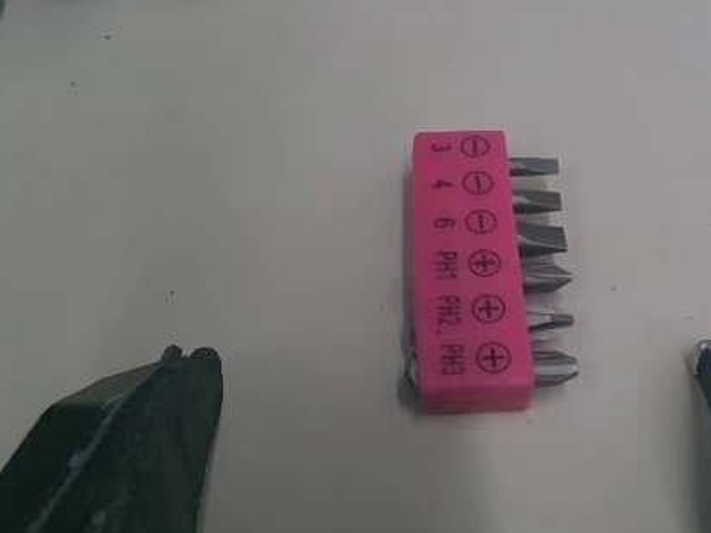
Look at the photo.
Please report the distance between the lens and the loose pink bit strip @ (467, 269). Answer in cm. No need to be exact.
9
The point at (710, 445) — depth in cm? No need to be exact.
9
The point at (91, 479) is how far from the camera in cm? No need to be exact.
6
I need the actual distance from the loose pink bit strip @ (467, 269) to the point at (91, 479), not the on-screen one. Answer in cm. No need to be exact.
5
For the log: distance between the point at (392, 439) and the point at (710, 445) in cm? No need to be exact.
4
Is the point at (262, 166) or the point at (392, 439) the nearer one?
point at (392, 439)
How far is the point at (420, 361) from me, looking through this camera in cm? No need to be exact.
9
